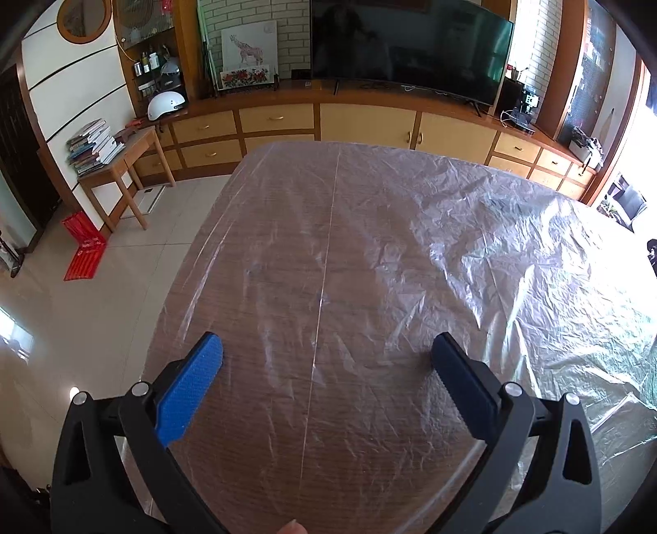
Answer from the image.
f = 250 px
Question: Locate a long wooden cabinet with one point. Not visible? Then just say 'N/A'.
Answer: x=370, y=123

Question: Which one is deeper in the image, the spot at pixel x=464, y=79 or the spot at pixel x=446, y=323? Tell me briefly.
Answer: The spot at pixel x=464, y=79.

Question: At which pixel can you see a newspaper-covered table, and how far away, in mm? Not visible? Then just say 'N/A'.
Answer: N/A

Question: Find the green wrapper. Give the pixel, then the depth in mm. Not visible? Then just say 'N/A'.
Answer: N/A

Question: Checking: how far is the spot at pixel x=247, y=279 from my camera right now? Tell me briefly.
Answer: Somewhere near 130 millimeters.

